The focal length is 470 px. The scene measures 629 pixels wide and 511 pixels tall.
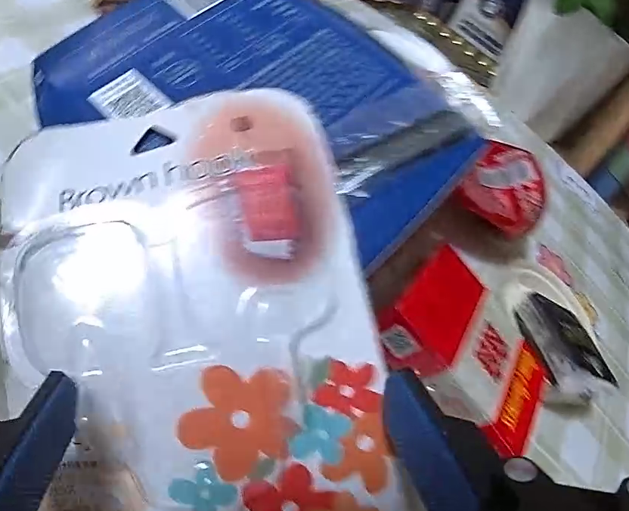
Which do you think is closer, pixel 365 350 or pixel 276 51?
pixel 365 350

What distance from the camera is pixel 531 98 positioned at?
21.35 inches

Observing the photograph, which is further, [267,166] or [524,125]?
[524,125]

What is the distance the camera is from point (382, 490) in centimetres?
12.3

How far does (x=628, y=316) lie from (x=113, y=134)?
417 millimetres

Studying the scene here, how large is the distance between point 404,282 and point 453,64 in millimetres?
543

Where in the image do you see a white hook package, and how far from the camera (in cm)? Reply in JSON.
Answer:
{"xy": [203, 347], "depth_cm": 12.4}

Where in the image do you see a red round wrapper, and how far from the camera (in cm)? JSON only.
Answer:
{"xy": [502, 192], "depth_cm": 26.2}

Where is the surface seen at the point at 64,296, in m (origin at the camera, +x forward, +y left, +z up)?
(0.120, 0.071, -0.012)

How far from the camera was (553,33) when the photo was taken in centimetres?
47.2

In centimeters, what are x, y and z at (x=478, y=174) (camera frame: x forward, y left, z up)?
(27.5, -10.3, 4.9)

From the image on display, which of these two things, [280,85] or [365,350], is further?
[280,85]

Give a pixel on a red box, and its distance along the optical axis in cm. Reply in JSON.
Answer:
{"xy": [438, 309], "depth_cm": 17.7}

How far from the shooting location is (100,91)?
0.517 ft

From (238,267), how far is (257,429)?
46 mm

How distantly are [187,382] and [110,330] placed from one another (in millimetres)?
26

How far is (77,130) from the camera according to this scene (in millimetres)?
145

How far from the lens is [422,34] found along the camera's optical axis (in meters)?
0.643

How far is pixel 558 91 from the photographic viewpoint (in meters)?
0.515

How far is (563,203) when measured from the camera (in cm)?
40.6
